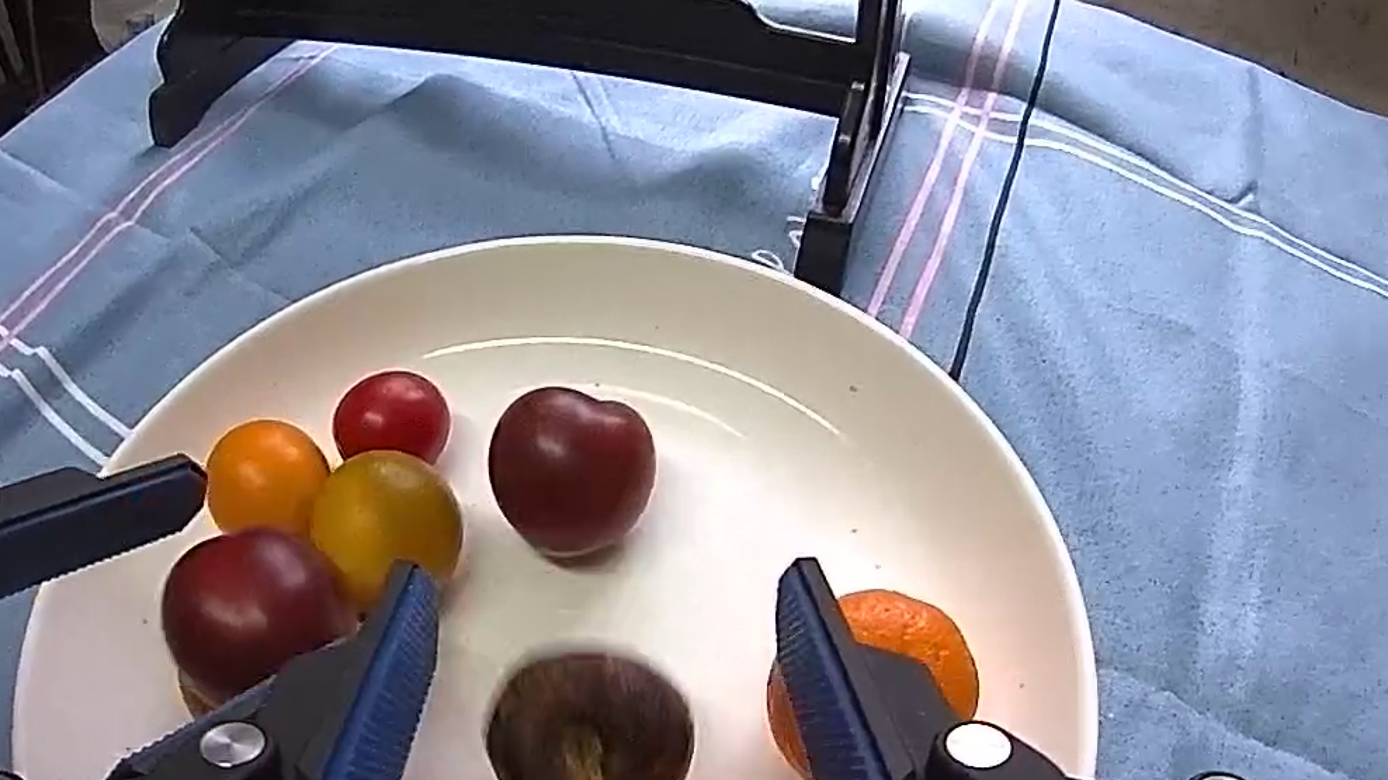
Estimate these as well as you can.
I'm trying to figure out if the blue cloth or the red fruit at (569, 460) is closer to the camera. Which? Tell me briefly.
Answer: Closer: the red fruit
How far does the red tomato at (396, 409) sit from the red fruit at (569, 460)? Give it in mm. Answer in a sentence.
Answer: It's about 53 millimeters.
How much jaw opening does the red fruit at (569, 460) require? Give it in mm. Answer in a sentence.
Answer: That'd be about 40 millimeters.
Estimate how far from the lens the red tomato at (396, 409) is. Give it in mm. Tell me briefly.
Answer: Roughly 224 millimeters.
